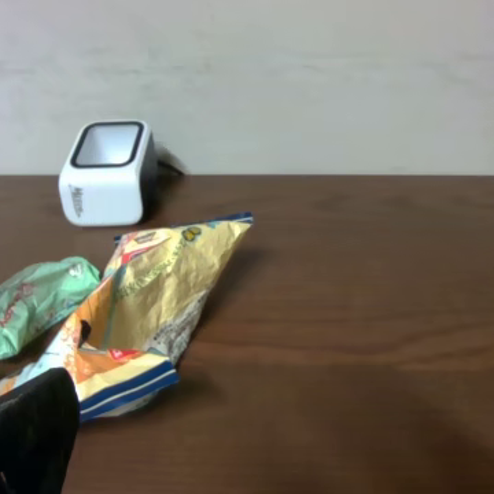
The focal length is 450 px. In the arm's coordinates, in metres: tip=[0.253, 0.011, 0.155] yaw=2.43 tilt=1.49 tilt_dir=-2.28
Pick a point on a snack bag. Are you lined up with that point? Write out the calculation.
Snack bag: pixel (158, 309)
Where the gripper would land if it went straight down: below the picture
Gap right in the picture ≈ -0.104 m
Gap up in the picture ≈ 0.186 m
Picture right, in the arm's axes = (cos(yaw), sin(yaw)) = (cos(2.43), sin(2.43)) = (-0.757, 0.653)
Picture up, in the arm's axes = (-sin(yaw), cos(yaw)) = (-0.653, -0.757)
Move = gap right × picture right + gap up × picture up = -0.104 × (-0.757, 0.653) + 0.186 × (-0.653, -0.757) = (-0.043, -0.209) m
Target = tip + move = (0.253, 0.011) + (-0.043, -0.209) = (0.210, -0.198) m
Length of the move = √((-0.043)² + (-0.209)²) = 0.213 m
Lined up (within 0.02 m)? 0.213 ≥ 0.02, so no
